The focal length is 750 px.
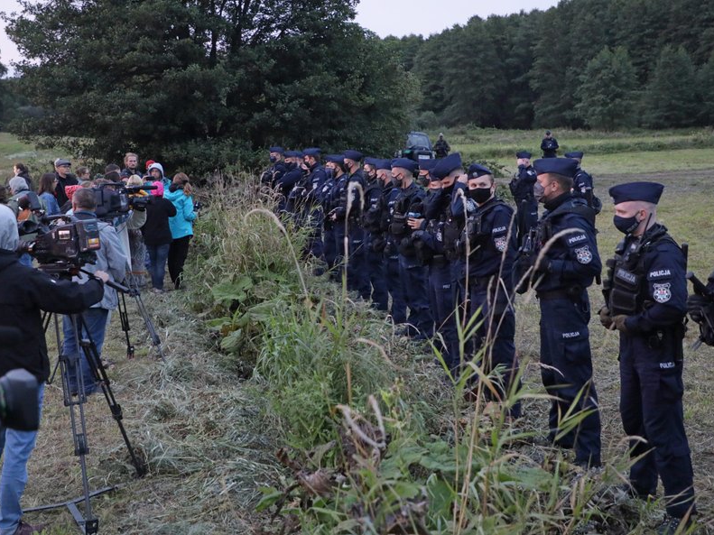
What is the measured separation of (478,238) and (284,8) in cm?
1674

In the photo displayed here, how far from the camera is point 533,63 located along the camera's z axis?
257 ft

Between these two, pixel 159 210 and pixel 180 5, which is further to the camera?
pixel 180 5

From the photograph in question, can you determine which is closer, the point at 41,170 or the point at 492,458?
the point at 492,458

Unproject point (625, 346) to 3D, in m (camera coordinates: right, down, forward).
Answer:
(1.73, 0.51, 4.83)

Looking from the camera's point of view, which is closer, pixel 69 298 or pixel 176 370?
pixel 69 298

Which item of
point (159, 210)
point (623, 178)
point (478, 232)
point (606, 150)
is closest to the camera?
point (478, 232)

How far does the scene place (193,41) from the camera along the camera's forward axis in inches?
782

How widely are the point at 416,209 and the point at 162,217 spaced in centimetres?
440

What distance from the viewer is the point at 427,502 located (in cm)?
288

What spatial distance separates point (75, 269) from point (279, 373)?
154 cm

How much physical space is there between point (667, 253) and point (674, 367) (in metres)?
0.71

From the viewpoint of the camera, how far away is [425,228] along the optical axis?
7994 millimetres

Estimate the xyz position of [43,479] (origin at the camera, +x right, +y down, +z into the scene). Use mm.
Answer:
(-2316, 1569, 5525)

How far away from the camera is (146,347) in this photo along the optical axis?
8.60m

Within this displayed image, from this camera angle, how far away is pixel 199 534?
4356 mm

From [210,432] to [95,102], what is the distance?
1534cm

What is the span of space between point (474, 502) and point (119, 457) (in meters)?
3.43

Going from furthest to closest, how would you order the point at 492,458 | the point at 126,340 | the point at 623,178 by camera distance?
the point at 623,178 > the point at 126,340 > the point at 492,458

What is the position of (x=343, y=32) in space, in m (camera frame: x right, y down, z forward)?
(-0.40, -6.91, 22.06)

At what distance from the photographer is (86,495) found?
4472 millimetres

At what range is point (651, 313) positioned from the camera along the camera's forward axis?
454cm

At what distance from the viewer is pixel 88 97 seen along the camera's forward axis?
18.9 meters
